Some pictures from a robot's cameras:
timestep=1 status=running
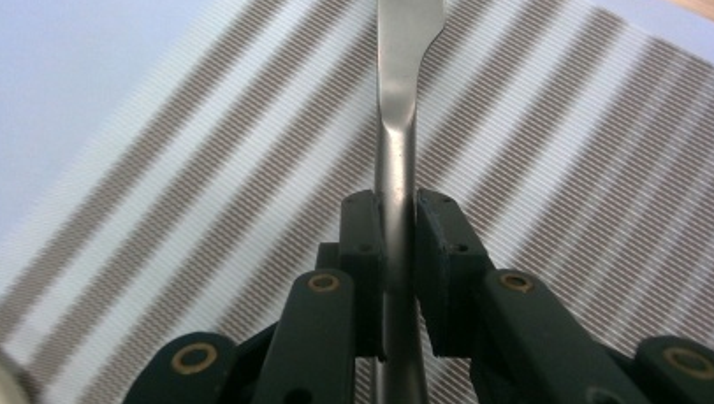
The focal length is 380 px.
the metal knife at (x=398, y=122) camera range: 0.099 m
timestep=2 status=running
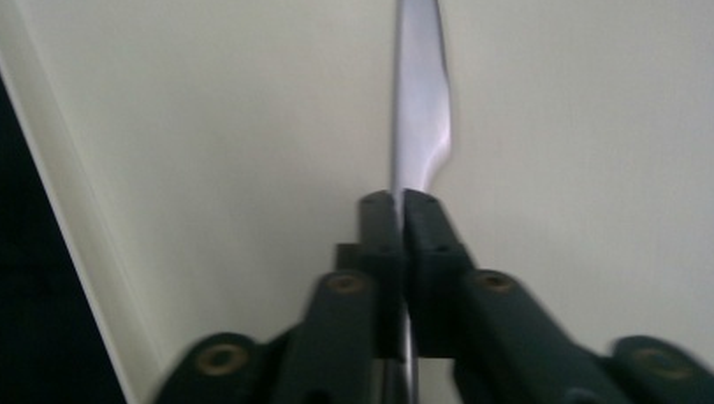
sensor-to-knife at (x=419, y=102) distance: 0.151 m
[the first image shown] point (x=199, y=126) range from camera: 0.142 m
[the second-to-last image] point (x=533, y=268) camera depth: 0.123 m
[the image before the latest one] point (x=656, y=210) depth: 0.125 m
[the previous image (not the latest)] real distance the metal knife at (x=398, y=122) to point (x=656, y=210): 0.095 m
